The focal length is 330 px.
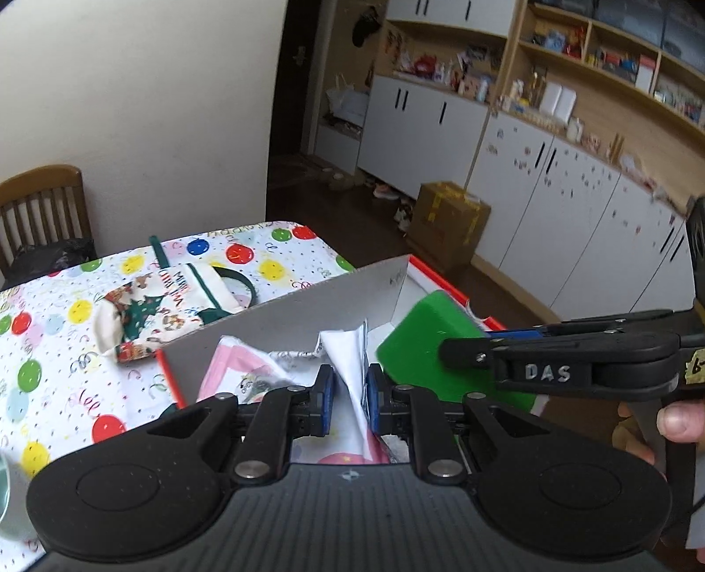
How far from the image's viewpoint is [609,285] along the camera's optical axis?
1.32 m

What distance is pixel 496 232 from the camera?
178.8 cm

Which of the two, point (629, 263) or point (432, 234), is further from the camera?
point (432, 234)

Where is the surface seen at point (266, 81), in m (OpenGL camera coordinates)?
(-0.305, 0.775, -0.999)

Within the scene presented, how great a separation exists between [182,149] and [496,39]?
181.6 cm

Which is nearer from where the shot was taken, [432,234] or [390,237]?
[432,234]

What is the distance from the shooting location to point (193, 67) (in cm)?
80.1

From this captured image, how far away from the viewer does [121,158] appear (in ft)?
2.74

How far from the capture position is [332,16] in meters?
2.09

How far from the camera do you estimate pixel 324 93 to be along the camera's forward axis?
257.2 centimetres

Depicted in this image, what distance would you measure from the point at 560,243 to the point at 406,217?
3.436ft

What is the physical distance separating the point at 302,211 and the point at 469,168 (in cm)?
113.5

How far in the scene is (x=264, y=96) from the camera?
103.7 cm

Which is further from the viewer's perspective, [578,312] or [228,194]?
[578,312]

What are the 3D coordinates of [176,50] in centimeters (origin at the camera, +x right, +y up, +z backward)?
(-55.2, 77.3, -72.2)

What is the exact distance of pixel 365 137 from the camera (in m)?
2.36

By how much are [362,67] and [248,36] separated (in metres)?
1.96

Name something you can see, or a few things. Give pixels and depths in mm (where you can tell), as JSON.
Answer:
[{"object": "sponge", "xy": [414, 352], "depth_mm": 217}, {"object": "polka-dot cover", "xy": [53, 352]}, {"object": "Christmas-print cloth", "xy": [154, 308], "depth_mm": 354}]
